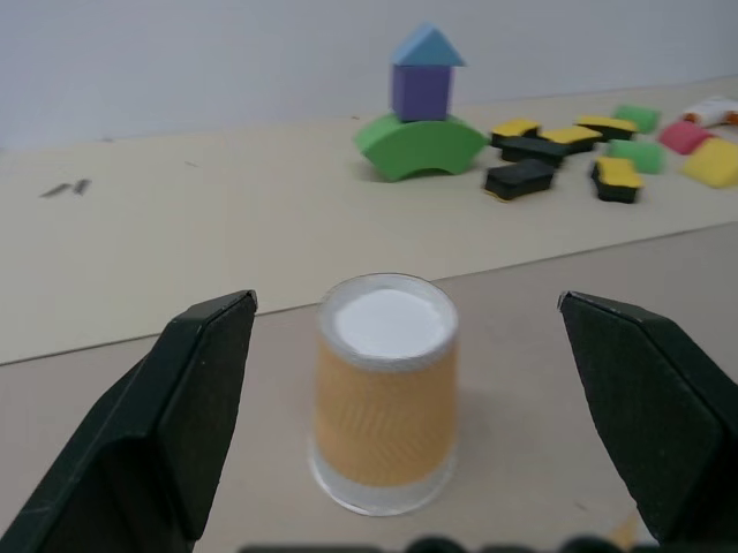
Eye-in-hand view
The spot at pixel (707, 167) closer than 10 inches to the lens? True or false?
False
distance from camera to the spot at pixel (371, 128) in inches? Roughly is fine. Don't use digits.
Eighteen inches
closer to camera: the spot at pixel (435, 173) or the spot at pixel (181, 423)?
The spot at pixel (181, 423)
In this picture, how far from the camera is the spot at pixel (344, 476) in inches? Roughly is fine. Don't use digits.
Eight inches
